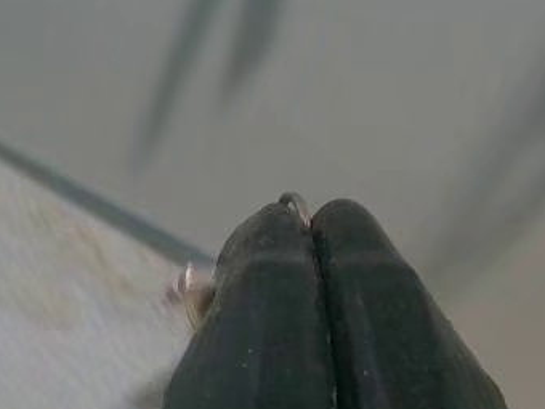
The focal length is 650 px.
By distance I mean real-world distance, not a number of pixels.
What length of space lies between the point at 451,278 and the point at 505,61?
0.043 meters

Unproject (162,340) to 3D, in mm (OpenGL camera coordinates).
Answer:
(-29, -36, -173)

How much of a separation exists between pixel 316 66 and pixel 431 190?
1.28 inches

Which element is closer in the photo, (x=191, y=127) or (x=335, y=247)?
(x=335, y=247)

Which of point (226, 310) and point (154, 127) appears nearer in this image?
point (226, 310)

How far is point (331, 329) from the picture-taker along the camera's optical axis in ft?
0.229

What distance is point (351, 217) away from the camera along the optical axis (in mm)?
95

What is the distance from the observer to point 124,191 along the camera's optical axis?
16.1 centimetres

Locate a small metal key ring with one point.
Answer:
(191, 283)

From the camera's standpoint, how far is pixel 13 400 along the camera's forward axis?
21.6 cm

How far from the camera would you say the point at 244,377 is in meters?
0.062

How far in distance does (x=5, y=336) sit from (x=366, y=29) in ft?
0.507

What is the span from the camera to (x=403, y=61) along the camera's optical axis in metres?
0.118

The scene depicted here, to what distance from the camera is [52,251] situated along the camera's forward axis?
0.182m

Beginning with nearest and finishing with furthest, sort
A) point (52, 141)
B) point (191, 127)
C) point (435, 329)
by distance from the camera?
point (435, 329) → point (191, 127) → point (52, 141)

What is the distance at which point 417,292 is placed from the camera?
7.4 cm

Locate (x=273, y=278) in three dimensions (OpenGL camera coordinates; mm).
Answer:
(0, -8, -73)
